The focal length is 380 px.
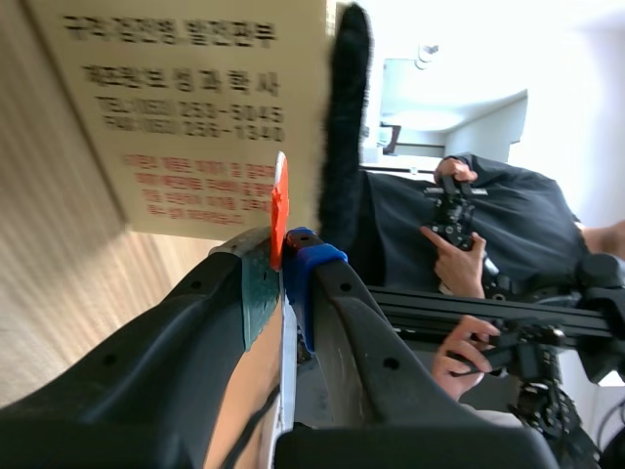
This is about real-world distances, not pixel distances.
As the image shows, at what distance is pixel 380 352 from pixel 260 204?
11.2 centimetres

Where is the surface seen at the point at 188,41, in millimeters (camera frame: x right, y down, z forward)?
(-41, -60, 119)

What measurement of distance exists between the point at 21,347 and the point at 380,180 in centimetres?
93.2

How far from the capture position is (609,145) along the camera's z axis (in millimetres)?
2252

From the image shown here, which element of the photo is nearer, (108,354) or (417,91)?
(108,354)

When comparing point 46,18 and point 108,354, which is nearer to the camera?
point 108,354

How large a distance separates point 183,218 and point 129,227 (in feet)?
0.123

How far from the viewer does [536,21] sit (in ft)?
7.057

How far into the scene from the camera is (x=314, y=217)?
0.528 ft

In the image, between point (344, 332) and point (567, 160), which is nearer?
point (344, 332)

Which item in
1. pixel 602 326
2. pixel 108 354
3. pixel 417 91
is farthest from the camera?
pixel 417 91

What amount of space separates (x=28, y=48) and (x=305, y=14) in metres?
0.095

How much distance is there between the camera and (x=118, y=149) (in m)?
0.154

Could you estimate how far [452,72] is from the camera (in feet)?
7.911

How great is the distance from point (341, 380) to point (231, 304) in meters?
0.033

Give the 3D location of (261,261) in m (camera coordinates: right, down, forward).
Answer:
(-0.016, 0.008, 0.108)

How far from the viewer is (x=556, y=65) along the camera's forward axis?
2.244 m

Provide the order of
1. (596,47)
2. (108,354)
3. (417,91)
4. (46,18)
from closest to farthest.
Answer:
(108,354)
(46,18)
(596,47)
(417,91)

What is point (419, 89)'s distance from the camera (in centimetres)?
267.9

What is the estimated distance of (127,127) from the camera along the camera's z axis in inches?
5.73

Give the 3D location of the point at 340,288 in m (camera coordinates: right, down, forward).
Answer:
(0.005, 0.013, 0.088)

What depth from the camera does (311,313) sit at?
101 millimetres

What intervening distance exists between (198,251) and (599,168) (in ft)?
8.879
